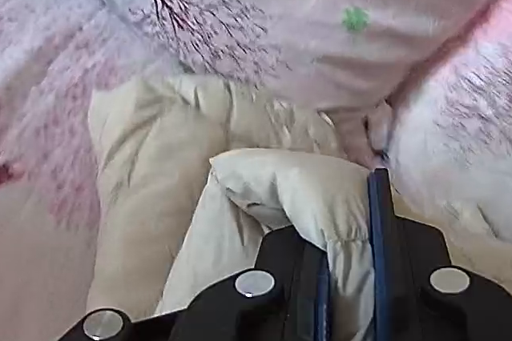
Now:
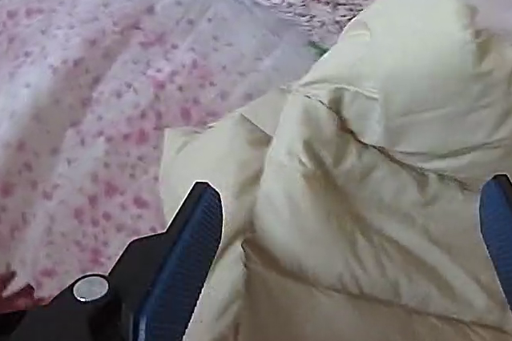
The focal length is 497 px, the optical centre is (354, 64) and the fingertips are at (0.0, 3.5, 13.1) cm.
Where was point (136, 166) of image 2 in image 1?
[70, 112]
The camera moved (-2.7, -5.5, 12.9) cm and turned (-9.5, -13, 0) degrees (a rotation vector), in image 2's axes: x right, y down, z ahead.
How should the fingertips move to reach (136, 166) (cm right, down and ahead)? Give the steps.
Same point in image 1: (70, 112)
Lens distortion: large, but it mostly cancels out here
Corrected for the turn = (70, 112) rotated by (9.5, 13, 0) degrees = (205, 28)
Disparity in y = 28 - 166 = -138 px
Pixels from centre = 28 - 64 = -36 px
Depth = (focal length × move down - pixels from centre × move ahead) / disparity = (497 × (-5.5) - (-36) × 12.9) / (-138) = (-2733.5 - (-464.4)) / (-138) = -2269.1 / (-138) = 16.4 cm
Right of the camera ≈ -7.9 cm
Down from the camera ≈ 3.7 cm
Offset = (right, down, depth) - fingertips = (-7.9, 3.7, 16.4) - (0.0, 3.5, 13.1) = (-7.9, 0.2, 3.3) cm
Would the fingertips close on that exact spot? no
